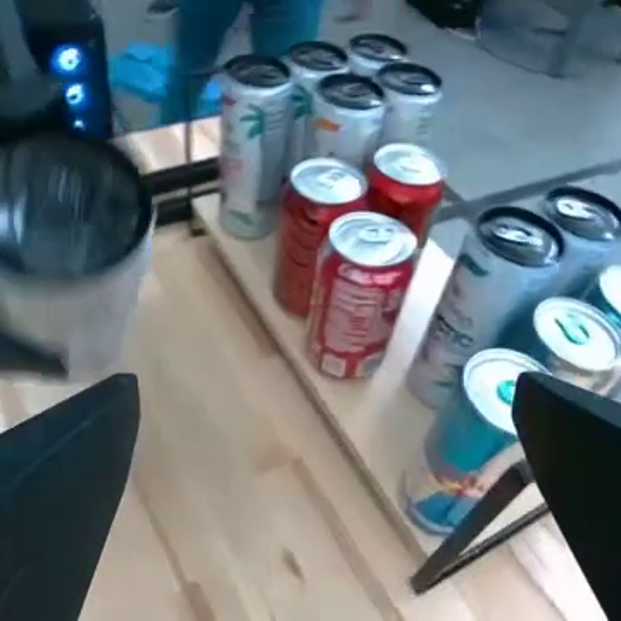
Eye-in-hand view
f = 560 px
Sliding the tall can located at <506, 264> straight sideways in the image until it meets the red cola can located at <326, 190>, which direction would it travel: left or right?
left
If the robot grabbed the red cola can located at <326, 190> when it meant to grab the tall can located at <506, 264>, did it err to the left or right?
left
